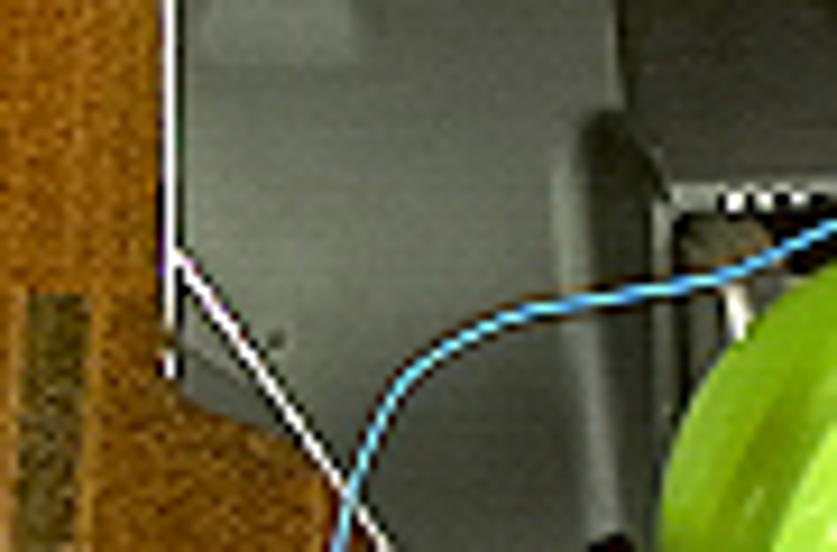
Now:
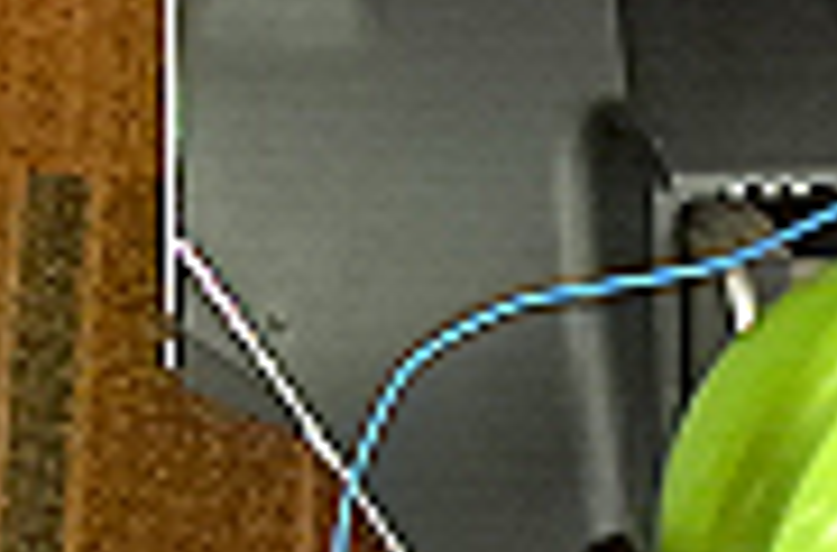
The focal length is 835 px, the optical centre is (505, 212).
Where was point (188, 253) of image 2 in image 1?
moved
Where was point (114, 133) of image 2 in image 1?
[115, 251]
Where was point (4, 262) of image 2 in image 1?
[5, 381]
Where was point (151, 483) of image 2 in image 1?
out of view
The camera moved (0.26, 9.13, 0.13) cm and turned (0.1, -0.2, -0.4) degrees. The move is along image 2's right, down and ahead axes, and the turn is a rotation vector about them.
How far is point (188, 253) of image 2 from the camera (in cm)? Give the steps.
In image 1: it moved, so can't triangulate
Depth ≈ 38.8 cm
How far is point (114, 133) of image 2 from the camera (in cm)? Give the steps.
In image 1: (115, 251)
Lens distortion: small
Without the rotation = (115, 251) rotated by (-0.1, 0.2, 0.4) degrees = (118, 250)
Shift in y = 250 − 133 = 117 px
Pixels from centre = 250 − 212 = 38 px
Depth = (focal length × move down − pixels from centre × move ahead) ÷ shift = (835 × 9.13 − 38 × 0.13) ÷ 117 = (7623.55 − 4.94) ÷ 117 = 7618.61 ÷ 117 = 65.1 cm
